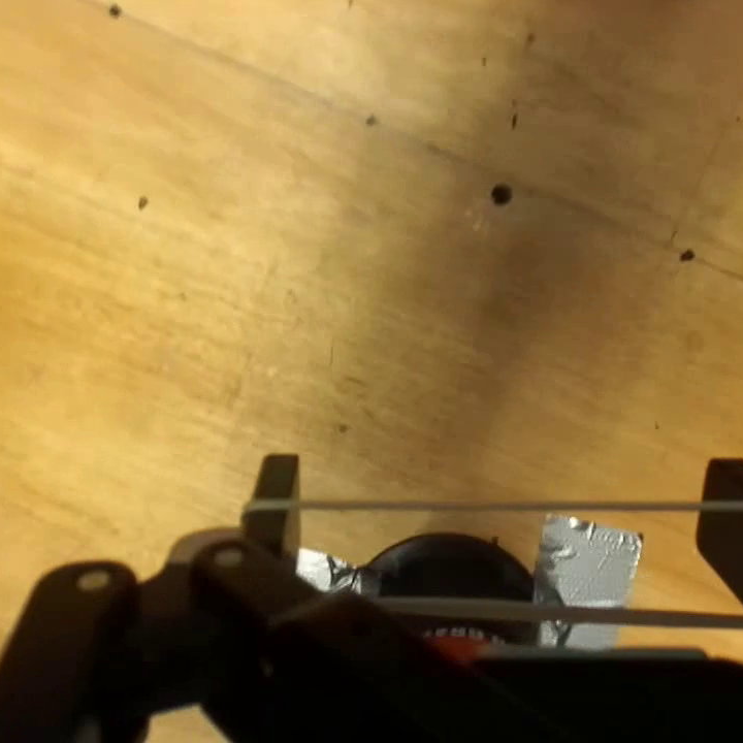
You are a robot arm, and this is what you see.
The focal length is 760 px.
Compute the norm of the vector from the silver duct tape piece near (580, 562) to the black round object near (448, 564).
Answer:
67 mm
